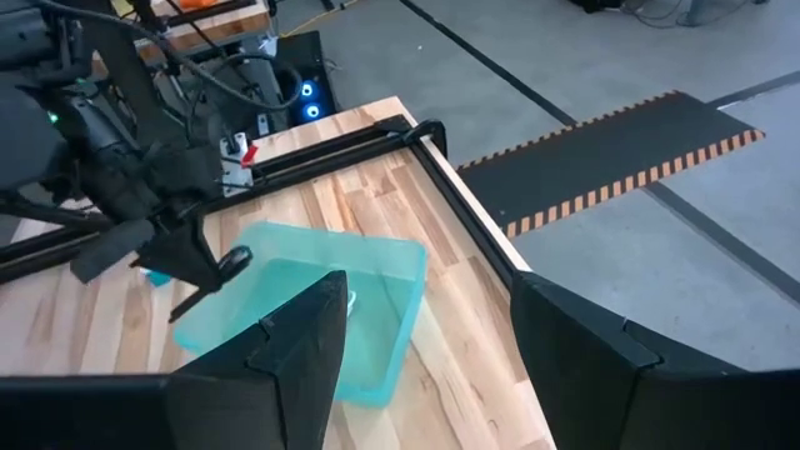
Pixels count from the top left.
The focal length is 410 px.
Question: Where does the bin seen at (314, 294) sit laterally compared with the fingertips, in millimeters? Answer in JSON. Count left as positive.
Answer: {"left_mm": 29}

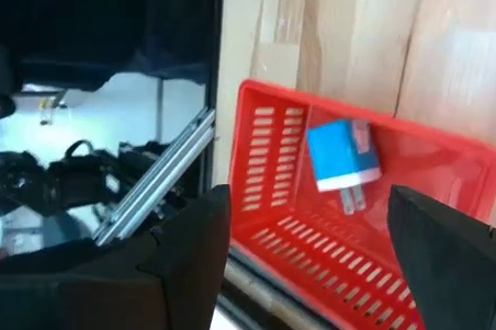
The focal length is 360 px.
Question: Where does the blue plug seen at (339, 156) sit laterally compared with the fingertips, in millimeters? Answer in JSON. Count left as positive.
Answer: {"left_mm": -22}

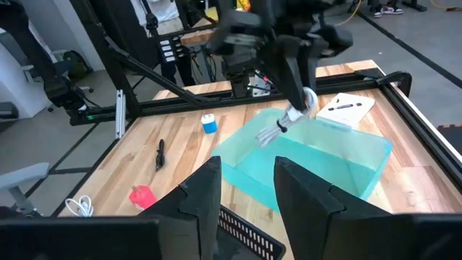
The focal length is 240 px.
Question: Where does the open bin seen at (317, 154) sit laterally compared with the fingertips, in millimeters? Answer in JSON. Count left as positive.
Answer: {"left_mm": -167}

